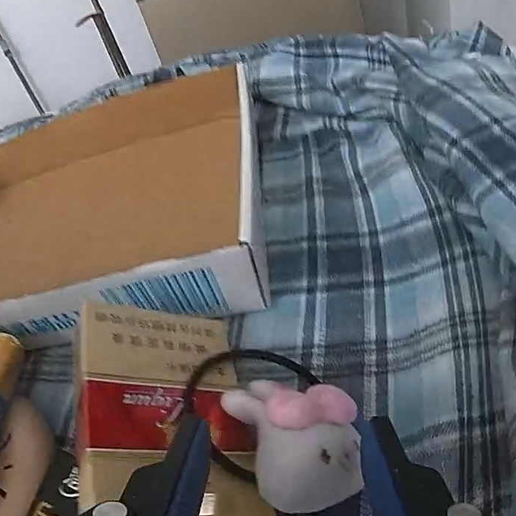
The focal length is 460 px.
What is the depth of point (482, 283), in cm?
17.5
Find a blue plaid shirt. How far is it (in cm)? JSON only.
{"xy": [452, 281], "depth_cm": 18.0}
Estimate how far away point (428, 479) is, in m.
0.085
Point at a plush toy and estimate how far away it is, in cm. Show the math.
Location: (308, 442)
Edges: (256, 459), (356, 414)
Span in pixels = √((356 - 256)² + (459 - 414)²) = 110 px
Real span ≈ 3.1 cm
Depth = focal length · real span / span in pixels = 460 · 3.1 / 110 = 13.0 cm
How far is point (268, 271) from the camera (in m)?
0.211
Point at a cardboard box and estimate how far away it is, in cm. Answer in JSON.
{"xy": [131, 197], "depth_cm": 27.1}
